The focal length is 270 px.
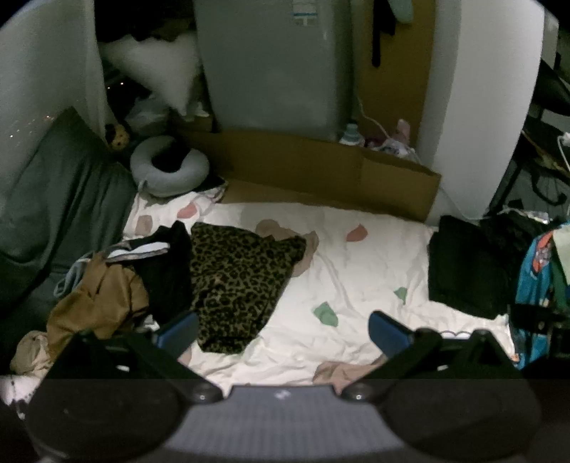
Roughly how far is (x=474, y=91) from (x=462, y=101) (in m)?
0.06

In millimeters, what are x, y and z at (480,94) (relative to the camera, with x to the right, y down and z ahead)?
(638, -493, 556)

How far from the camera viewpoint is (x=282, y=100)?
818 millimetres

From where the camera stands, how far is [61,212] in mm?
663

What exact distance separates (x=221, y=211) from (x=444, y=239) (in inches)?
29.18

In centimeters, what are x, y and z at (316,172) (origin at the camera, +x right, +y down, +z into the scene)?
(11.3, -24.4, 82.4)

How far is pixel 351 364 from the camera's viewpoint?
1.818 feet

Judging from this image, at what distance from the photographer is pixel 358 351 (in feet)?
1.88

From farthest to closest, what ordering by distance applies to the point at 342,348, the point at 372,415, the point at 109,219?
1. the point at 109,219
2. the point at 342,348
3. the point at 372,415

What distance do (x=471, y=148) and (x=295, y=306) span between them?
817 millimetres

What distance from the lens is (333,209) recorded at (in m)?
0.84

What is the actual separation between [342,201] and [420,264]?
34.7cm

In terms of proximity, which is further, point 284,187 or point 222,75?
point 284,187

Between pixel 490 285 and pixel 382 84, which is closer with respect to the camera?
pixel 490 285

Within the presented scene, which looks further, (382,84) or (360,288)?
(382,84)

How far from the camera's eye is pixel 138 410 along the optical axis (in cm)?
4.6

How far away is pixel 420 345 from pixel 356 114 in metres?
1.21

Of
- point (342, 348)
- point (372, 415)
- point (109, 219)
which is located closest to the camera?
point (372, 415)

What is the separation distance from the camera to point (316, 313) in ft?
2.11

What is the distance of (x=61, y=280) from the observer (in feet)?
2.08

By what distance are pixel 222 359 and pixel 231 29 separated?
89.9 centimetres

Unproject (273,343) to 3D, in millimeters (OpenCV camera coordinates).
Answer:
(-20, 226, 602)

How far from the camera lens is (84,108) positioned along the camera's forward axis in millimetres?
645
